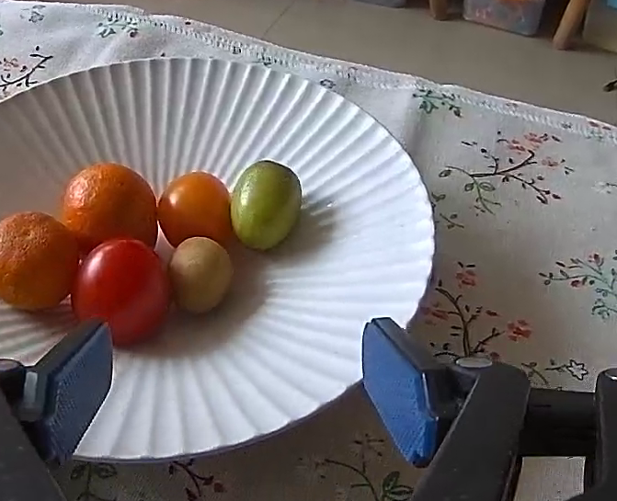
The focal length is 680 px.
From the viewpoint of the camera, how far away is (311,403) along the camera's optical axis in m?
0.191

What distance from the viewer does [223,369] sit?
0.221m

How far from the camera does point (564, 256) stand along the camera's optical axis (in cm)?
29.5

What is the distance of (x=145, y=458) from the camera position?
0.173m

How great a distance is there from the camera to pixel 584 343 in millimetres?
261

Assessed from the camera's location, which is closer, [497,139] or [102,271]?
[102,271]

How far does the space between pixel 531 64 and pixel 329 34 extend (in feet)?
1.115

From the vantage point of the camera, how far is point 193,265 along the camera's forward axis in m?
0.241

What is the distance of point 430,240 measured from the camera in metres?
0.237

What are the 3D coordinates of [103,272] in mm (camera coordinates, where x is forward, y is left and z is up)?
(222, 68, -8)

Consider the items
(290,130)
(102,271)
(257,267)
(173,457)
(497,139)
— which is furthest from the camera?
(497,139)

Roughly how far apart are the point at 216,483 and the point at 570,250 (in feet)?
0.616

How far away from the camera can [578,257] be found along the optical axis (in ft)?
0.971

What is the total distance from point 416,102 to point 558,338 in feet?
0.515

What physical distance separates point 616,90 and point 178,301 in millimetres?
983

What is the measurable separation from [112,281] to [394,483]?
115mm

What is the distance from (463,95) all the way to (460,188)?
0.093m

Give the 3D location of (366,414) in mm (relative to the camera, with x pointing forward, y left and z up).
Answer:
(230, -20, -56)

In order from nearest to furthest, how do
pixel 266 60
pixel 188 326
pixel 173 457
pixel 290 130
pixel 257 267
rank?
pixel 173 457, pixel 188 326, pixel 257 267, pixel 290 130, pixel 266 60

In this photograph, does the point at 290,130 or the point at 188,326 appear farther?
the point at 290,130

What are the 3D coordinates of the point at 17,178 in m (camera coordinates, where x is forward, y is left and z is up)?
(0.273, 0.124, 0.029)

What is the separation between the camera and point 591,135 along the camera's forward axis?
36.2cm

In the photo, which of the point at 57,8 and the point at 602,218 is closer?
the point at 602,218
